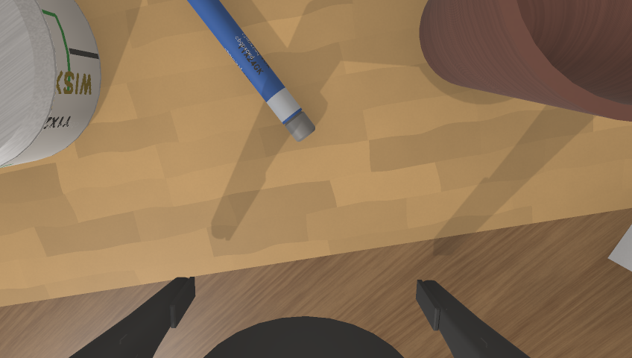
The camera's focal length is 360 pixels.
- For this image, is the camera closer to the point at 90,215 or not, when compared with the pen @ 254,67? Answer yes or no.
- no
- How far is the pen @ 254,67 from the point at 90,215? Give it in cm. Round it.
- 11cm
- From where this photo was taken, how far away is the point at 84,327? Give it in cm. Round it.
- 18cm
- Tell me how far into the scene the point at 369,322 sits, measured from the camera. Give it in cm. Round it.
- 18cm
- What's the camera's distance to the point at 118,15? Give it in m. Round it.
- 0.15m
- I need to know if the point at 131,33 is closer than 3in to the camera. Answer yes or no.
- no
